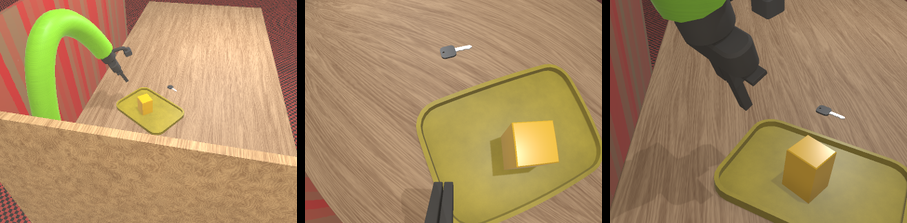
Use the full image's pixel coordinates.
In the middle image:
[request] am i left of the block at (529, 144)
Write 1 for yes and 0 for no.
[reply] 1
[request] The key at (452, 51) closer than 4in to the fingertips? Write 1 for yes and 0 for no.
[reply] 0
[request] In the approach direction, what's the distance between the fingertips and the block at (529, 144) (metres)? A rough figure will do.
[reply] 0.05
